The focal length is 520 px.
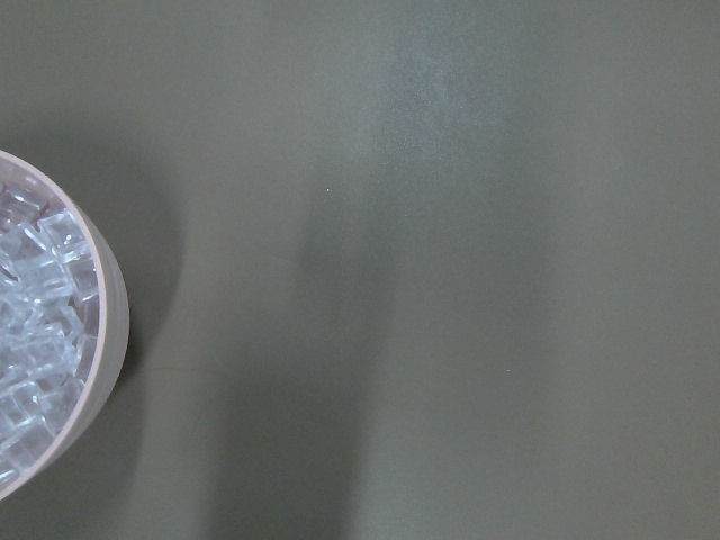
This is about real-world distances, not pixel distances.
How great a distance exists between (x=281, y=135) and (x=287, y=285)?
0.360 ft

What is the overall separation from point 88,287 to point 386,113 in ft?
0.753

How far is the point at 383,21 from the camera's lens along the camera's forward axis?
0.390m

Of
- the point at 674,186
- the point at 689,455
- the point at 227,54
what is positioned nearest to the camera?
the point at 689,455

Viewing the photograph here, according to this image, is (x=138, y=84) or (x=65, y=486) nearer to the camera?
(x=65, y=486)

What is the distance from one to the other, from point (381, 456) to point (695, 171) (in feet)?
0.966

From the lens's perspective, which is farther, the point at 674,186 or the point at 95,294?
the point at 674,186

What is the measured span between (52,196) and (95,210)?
2.08 inches

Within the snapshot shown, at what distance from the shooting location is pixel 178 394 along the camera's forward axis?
0.351 m

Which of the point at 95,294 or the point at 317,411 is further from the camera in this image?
the point at 317,411

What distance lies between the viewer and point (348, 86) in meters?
0.383

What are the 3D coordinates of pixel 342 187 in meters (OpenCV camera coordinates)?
(-0.013, -0.058, 0.370)

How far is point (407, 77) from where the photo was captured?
38.2 centimetres

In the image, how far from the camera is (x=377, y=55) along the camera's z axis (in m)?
0.386

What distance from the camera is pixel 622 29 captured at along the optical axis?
384mm

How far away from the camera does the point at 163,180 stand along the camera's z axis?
37.4 centimetres

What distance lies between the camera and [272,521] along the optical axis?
0.337 metres

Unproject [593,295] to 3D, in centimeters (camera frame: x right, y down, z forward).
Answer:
(15.8, 1.8, 35.4)

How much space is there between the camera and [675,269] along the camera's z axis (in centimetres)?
35.5

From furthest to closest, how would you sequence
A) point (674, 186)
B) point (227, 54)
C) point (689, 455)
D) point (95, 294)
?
point (227, 54)
point (674, 186)
point (689, 455)
point (95, 294)

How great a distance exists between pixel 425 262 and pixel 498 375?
0.090m

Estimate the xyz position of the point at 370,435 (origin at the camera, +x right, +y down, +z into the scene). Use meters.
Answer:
(0.006, 0.111, 0.343)

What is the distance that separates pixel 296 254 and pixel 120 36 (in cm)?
21.8
